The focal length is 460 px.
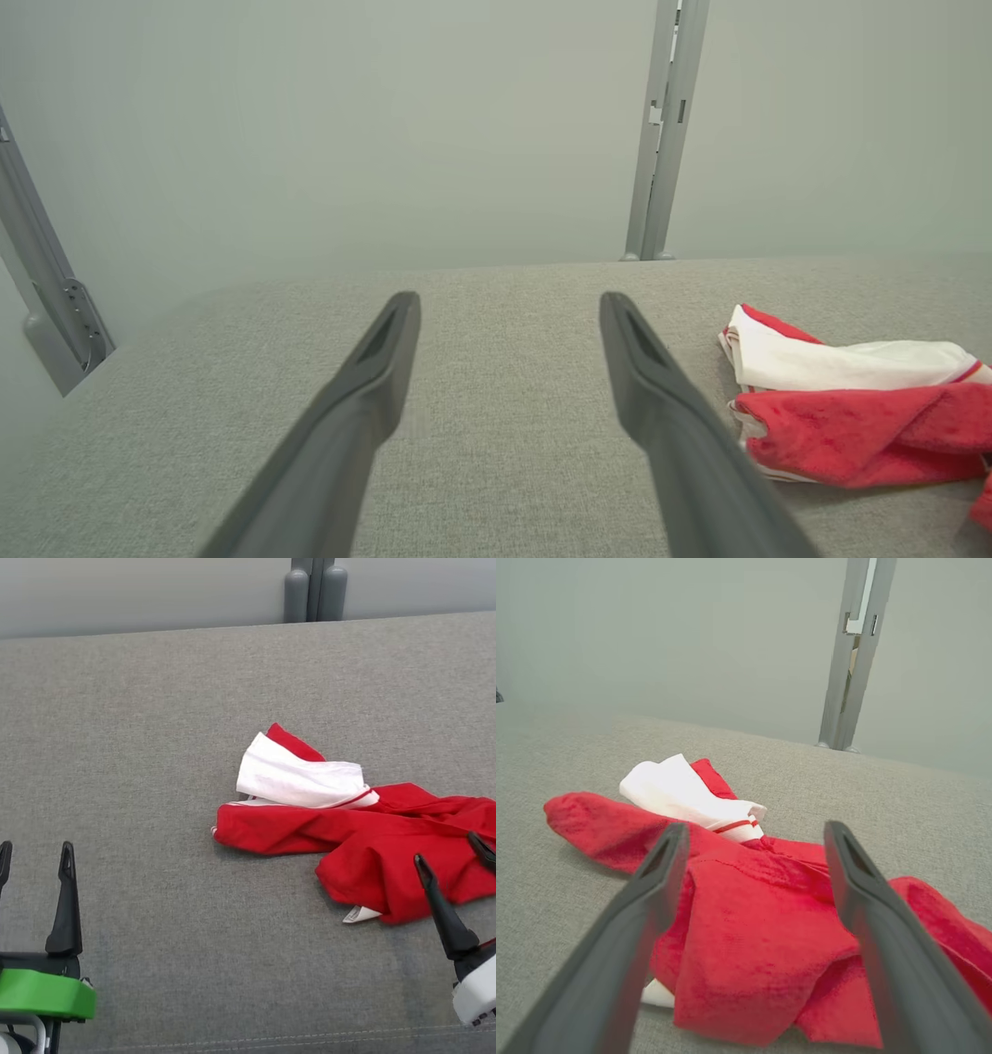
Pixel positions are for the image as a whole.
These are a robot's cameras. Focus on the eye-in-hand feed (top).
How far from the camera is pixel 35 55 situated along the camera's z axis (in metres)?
0.594

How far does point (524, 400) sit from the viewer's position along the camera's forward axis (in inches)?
11.75

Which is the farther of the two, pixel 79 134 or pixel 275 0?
pixel 79 134

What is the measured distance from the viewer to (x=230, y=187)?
0.707 metres

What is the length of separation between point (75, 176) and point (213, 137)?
0.239m

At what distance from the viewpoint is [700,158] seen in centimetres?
74.8

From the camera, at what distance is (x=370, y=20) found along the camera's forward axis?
619 mm

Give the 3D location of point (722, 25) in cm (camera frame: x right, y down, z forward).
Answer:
(33.2, -37.2, 65.8)

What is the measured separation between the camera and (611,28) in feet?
2.124

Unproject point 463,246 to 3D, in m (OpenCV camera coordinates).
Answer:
(-0.056, -0.056, 0.788)

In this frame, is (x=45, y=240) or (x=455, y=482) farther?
(x=45, y=240)

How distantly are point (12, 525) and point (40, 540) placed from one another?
30 mm

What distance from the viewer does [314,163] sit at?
2.297 ft

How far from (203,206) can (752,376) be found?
2.594 feet

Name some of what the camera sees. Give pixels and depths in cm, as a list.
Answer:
- garment [879,416]: 22.4 cm

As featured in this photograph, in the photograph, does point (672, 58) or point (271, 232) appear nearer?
point (672, 58)

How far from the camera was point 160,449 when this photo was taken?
0.896ft

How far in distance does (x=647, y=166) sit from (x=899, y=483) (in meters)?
0.597
